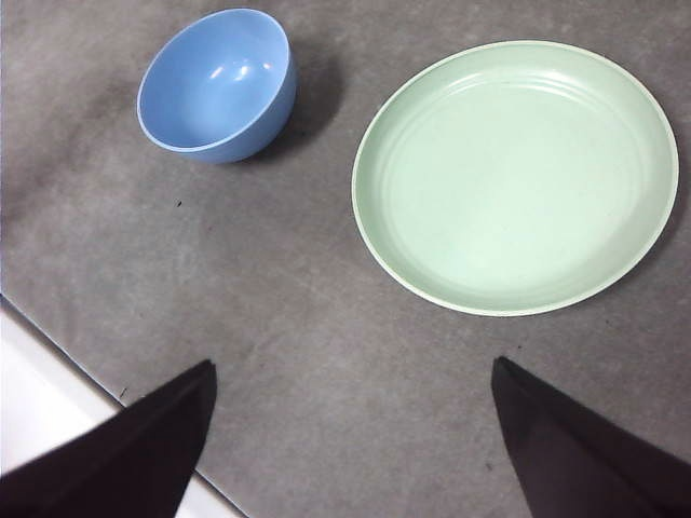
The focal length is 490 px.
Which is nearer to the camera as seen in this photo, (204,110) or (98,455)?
(98,455)

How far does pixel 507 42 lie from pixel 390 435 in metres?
0.282

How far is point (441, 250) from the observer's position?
332 millimetres

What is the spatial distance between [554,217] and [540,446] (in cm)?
24.7

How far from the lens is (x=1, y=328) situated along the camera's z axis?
0.429 m

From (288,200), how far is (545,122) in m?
0.198

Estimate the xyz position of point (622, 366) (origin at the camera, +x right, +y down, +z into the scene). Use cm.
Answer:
(15.3, 6.2, 27.9)

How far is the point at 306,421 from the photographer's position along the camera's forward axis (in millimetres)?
321

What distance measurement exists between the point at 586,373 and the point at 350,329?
148 millimetres

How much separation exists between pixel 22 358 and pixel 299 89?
33.0cm

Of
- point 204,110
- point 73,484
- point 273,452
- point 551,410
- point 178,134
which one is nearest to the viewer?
point 73,484

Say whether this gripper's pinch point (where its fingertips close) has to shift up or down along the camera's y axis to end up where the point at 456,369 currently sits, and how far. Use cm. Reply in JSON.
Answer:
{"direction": "down", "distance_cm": 4.1}

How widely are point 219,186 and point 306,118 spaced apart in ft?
0.308

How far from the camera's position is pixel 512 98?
1.164 ft

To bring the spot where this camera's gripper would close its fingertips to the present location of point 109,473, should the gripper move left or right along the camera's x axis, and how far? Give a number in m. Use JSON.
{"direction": "left", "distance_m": 0.040}

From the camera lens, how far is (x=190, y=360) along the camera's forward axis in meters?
0.362

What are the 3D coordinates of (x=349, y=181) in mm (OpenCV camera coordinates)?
(-4, -59, 379)

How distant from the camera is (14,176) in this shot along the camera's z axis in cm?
50.0

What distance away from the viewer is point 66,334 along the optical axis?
40.6cm

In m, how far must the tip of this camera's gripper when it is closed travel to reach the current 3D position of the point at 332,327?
0.218

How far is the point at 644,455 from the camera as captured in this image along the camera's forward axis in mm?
77

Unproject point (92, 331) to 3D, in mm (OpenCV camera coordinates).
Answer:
(-213, 61, 399)

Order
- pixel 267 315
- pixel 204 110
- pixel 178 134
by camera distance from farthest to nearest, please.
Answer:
pixel 204 110, pixel 178 134, pixel 267 315

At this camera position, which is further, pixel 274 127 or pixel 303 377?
pixel 274 127

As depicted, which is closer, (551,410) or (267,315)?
(551,410)

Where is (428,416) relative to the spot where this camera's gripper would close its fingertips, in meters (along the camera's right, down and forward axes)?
(0.044, 0.068, 0.177)

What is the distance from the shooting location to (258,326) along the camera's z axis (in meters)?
0.357
